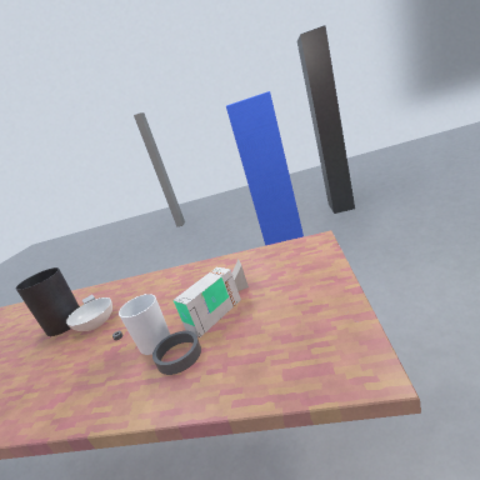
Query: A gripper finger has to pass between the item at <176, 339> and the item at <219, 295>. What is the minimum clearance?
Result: 1 centimetre.
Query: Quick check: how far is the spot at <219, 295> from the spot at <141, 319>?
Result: 17 centimetres.
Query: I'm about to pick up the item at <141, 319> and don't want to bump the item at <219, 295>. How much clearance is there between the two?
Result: 3 centimetres.
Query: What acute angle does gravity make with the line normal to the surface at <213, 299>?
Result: 90°.
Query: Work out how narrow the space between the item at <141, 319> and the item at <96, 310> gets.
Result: 16 centimetres.
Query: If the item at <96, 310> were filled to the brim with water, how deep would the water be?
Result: 3 centimetres.
